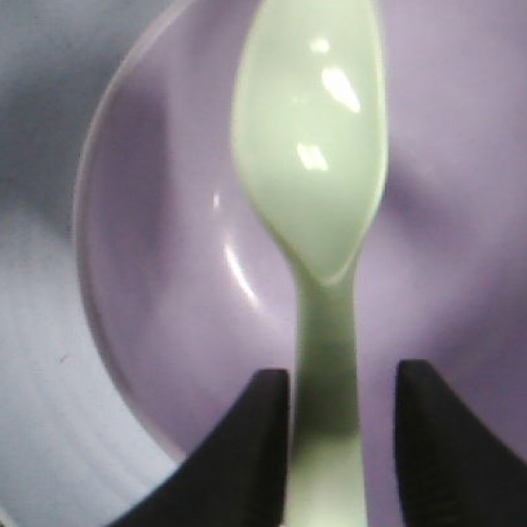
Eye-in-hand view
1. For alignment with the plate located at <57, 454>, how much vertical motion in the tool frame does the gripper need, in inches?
Down 2.0 inches.
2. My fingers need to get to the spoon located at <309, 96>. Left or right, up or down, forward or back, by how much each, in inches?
Left 0.2 inches, up 2.1 inches, forward 1.3 inches.
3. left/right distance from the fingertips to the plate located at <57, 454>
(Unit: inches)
Left 3.2 inches.
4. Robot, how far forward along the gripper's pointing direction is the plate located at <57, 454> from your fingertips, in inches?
~2.0 inches.
